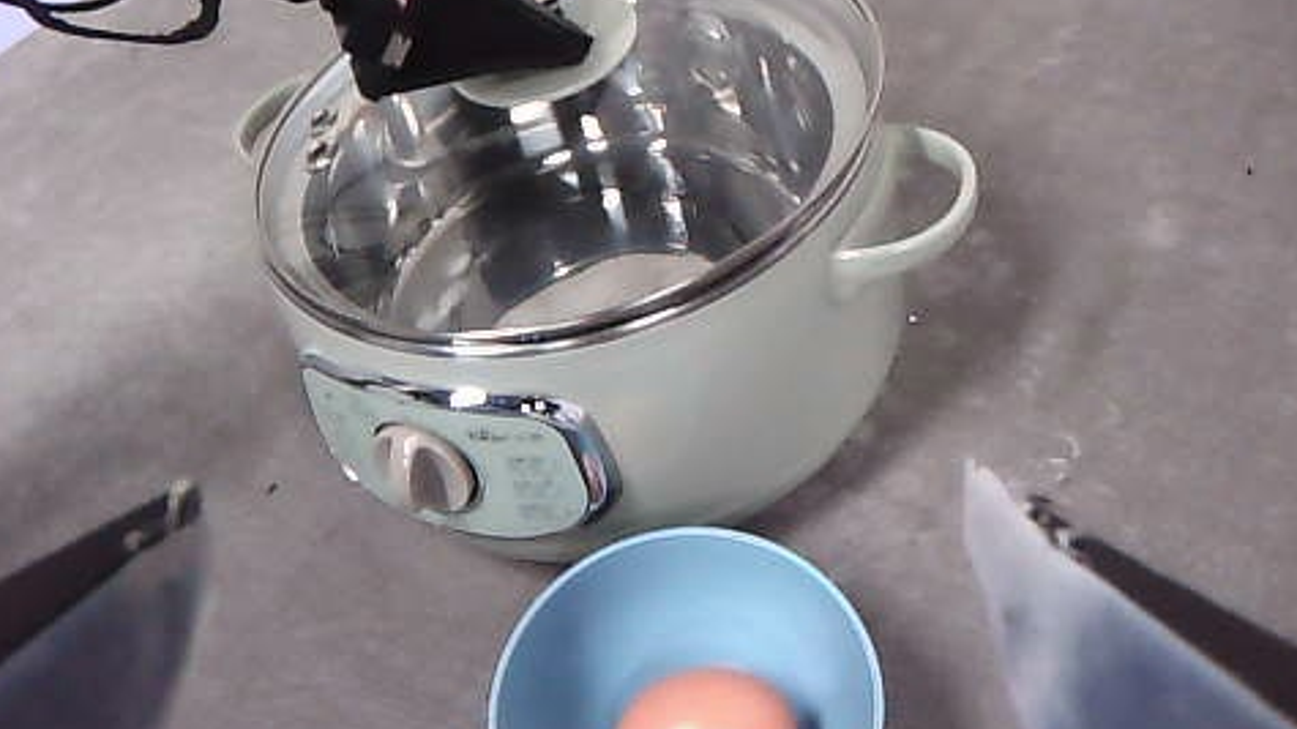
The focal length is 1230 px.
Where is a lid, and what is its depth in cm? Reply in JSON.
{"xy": [588, 200], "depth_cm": 56.6}
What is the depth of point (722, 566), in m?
0.415
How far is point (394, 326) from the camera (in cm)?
40.4
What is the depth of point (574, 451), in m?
0.404
